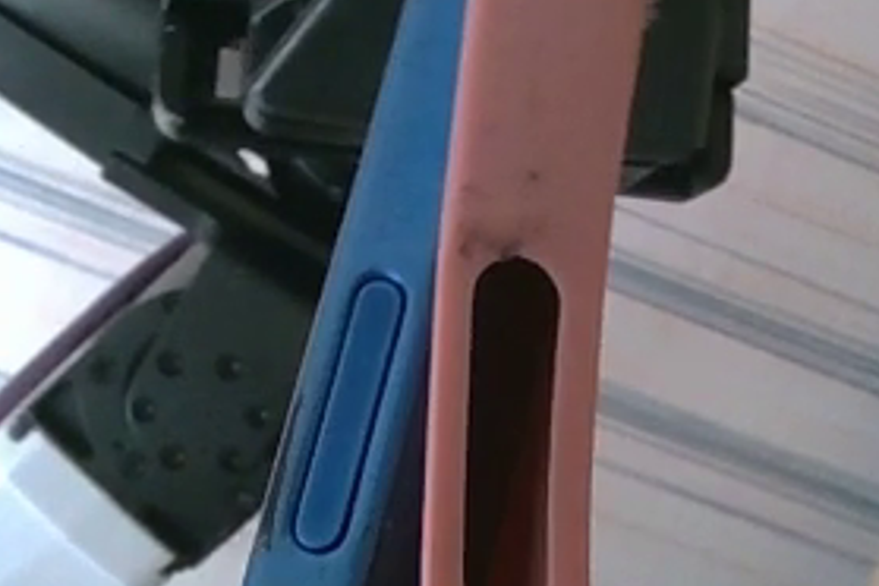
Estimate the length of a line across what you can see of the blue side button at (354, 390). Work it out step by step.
True size: about 1.9 cm
Edges: (312, 549), (384, 281)
Apparent size = sqrt((384 - 312)^2 + (549 - 281)^2) = 278 px
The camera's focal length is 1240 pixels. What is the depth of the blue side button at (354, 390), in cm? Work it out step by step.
Distance from the camera = focal length * true size / apparent size = 1240 * 1.9 / 278 = 8.5 cm
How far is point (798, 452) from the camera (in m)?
0.713
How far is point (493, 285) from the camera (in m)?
0.076
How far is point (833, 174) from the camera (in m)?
0.692
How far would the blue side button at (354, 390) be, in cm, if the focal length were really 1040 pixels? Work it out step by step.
Distance from the camera = focal length * true size / apparent size = 1040 * 1.9 / 278 = 7.1 cm
